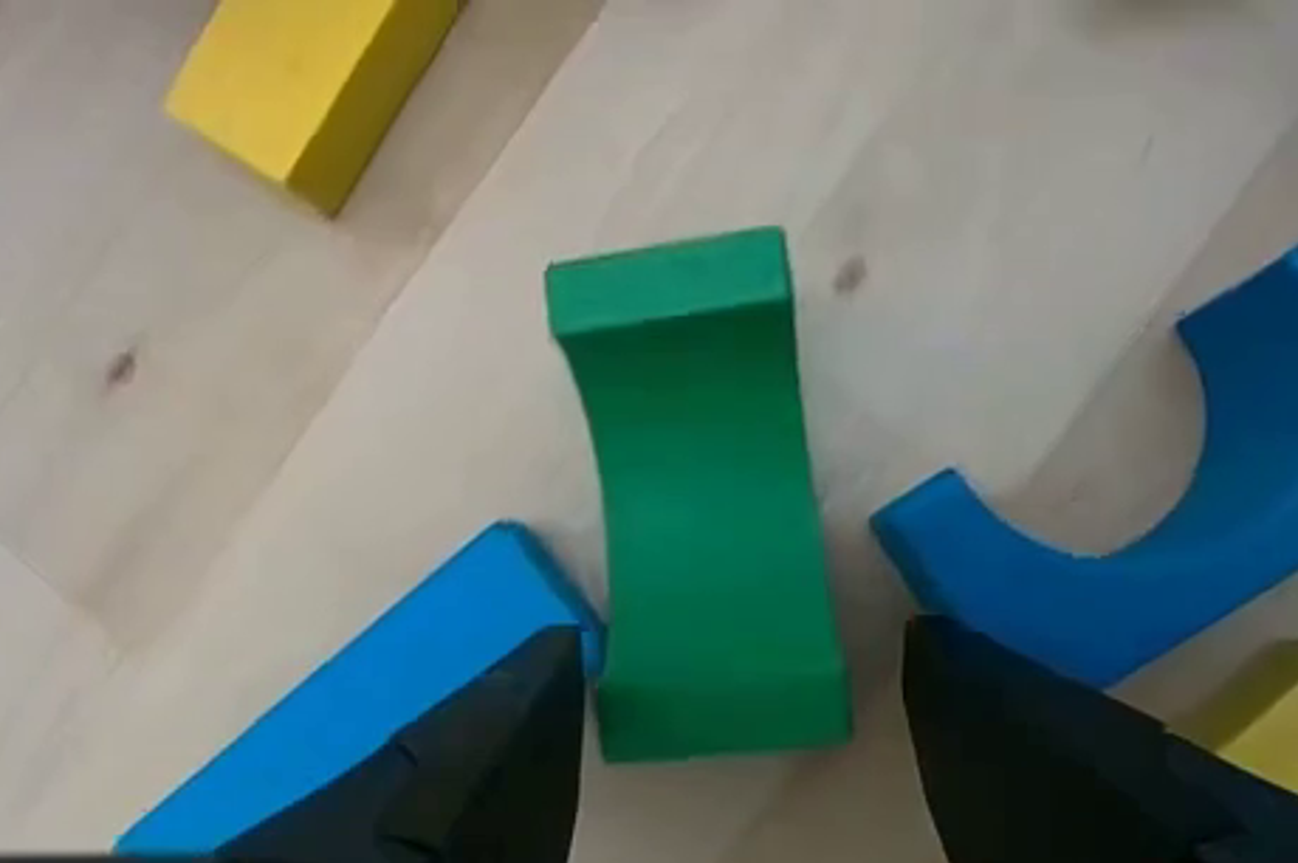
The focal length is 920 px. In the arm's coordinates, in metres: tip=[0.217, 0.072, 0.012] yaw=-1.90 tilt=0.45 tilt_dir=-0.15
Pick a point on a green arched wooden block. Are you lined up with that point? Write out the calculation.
Green arched wooden block: pixel (701, 494)
Spot straight below the gripper: (735, 675)
Offset right in the picture ≈ -0.005 m
Offset up in the picture ≈ 0.023 m
Picture right, in the arm's axes = (cos(yaw), sin(yaw)) = (cos(-1.90), sin(-1.90)) = (-0.323, -0.946)
Picture up, in the arm's axes = (-sin(yaw), cos(yaw)) = (0.946, -0.323)
Move = offset right * picture right + offset up * picture up = -0.005 * (-0.323, -0.946) + 0.023 * (0.946, -0.323) = (0.023, -0.003) m
Target = tip + move = (0.217, 0.072) + (0.023, -0.003) = (0.240, 0.069) m
Distance to move = sqrt(0.023^2 + (-0.003)^2) = 0.023 m
Lined up (within 0.02 m)? 0.023 >= 0.02, so no
